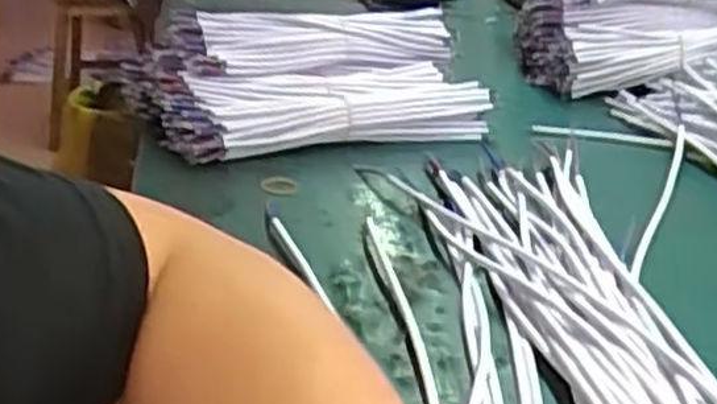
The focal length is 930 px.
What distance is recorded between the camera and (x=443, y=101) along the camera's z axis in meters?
0.99

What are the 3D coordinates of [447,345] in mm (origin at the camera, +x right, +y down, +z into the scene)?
(56, 90, 584)

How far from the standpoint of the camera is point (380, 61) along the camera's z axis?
105.6 centimetres

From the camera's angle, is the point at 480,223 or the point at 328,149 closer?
the point at 480,223

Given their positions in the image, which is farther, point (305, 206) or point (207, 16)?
point (207, 16)

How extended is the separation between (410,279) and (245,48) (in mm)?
434

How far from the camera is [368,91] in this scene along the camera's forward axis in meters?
0.99

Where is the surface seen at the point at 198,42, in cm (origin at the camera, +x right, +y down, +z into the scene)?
(-16.9, -16.8, 98.5)

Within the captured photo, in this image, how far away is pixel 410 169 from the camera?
0.86 m

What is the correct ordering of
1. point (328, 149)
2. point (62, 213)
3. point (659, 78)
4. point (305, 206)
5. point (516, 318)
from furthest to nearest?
point (659, 78) > point (328, 149) > point (305, 206) > point (516, 318) > point (62, 213)

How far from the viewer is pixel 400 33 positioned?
106.8 centimetres

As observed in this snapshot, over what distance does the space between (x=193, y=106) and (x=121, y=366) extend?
614 mm

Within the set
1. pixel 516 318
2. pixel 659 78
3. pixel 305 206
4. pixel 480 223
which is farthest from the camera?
pixel 659 78

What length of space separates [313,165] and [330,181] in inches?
2.11

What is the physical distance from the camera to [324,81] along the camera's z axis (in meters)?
0.99

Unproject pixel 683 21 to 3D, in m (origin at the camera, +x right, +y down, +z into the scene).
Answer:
(0.414, -0.229, 1.194)

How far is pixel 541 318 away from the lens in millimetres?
585

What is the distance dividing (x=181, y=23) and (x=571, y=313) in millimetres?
613

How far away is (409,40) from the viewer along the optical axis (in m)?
1.08

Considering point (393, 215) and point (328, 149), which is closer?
point (393, 215)

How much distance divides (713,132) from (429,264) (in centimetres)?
40.1

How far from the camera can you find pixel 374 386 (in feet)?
0.95

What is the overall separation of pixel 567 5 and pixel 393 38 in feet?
0.89
